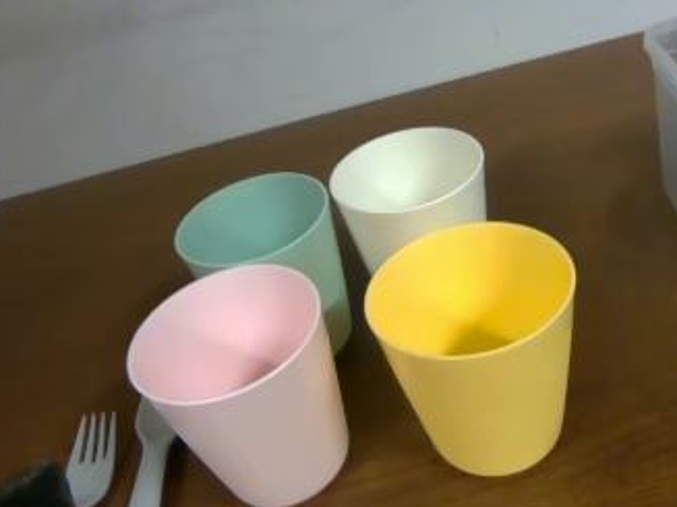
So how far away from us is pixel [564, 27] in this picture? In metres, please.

Estimated at 0.58 metres.

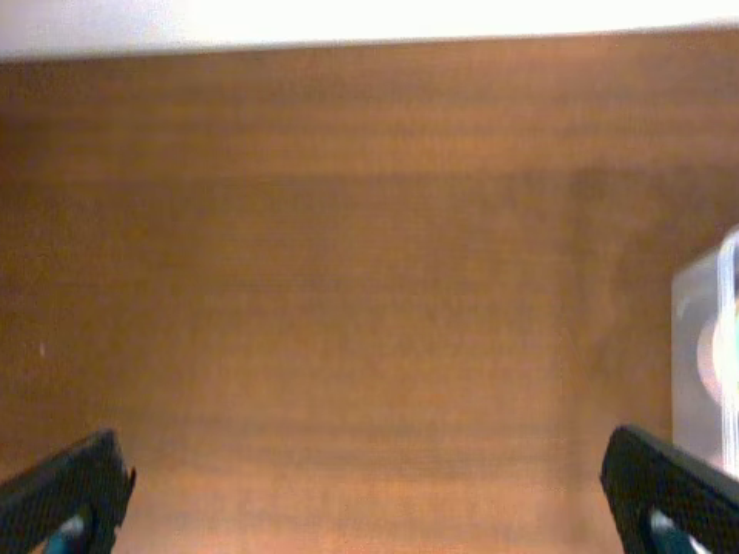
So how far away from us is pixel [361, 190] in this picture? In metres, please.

Estimated at 0.48 metres.

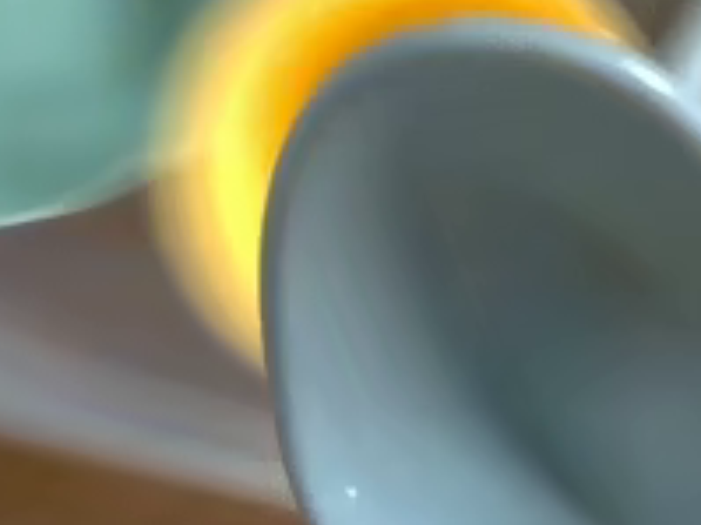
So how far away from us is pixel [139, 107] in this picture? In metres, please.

Estimated at 0.24 metres.

